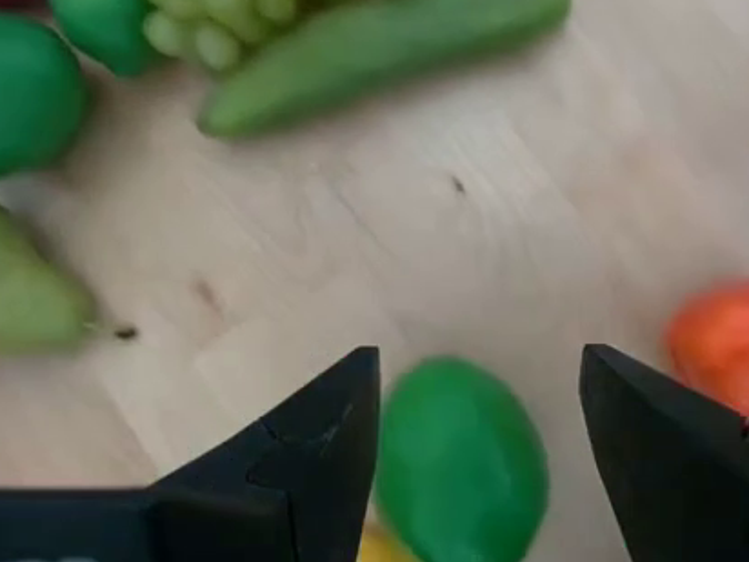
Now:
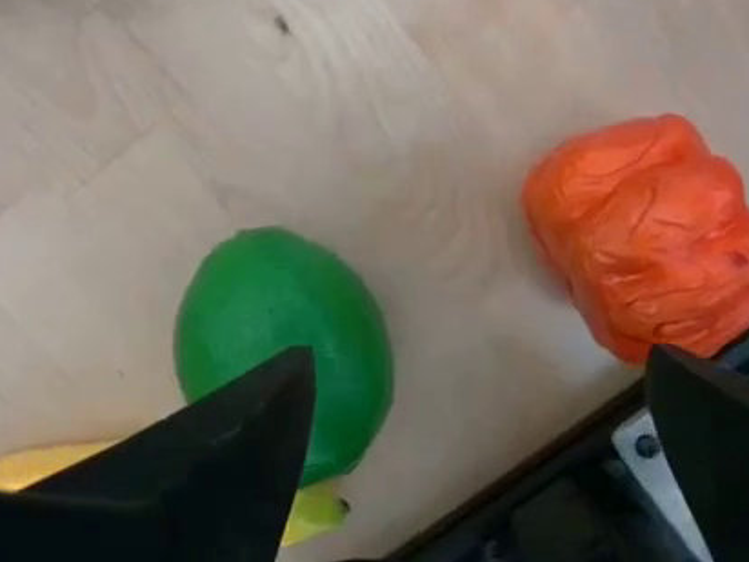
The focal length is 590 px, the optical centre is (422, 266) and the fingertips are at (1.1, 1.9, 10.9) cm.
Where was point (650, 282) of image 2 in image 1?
out of view
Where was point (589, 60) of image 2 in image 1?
[725, 216]
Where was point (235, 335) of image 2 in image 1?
[422, 451]
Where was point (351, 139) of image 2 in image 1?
[511, 278]
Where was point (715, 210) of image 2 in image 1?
out of view
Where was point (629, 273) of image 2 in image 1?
out of view
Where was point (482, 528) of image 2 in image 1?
out of view
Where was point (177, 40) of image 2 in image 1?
[373, 198]
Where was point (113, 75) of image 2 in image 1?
[322, 224]
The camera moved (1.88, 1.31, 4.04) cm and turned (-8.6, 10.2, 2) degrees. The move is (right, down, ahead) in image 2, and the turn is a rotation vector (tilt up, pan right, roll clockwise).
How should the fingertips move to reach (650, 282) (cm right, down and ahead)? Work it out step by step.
In image 1: out of view, so can't triangulate
Depth ~ 15.6 cm
Right of the camera = (x - centre x) * depth / focal length = (650 - 422) * 15.6 / 590 = 6.0 cm
Down from the camera = (y - centre y) * depth / focal length = (282 - 266) * 15.6 / 590 = 0.4 cm
From the fingertips = (right, down, depth) - fingertips = (6.0, 0.4, 15.6) - (1.1, 1.9, 10.9) = (4.9, -1.5, 4.7) cm
Between the fingers? no
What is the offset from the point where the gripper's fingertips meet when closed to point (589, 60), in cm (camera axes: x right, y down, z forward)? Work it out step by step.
In image 1: (725, 216)
Lens distortion: small
Corrected for the turn = (725, 216) rotated by (8.6, -10.2, -2) degrees = (604, 123)
Parallax in y = 123 - 60 = 63 px
Pixels from centre = 123 - 266 = -143 px
Depth = (focal length * move down - pixels from centre * move ahead) / parallax = (590 * 1.31 - (-143) * 4.04) / 63 = (772.9 - (-577.72)) / 63 = 1350.62 / 63 = 21.4 cm
Right of the camera = (x - centre x) * depth / focal length = (589 - 422) * 21.4 / 590 = 6.1 cm
Down from the camera = (y - centre y) * depth / focal length = (60 - 266) * 21.4 / 590 = -7.5 cm
From the fingertips = (right, down, depth) - fingertips = (6.1, -7.5, 21.4) - (1.1, 1.9, 10.9) = (5.0, -9.4, 10.5) cm
Between the fingers? no
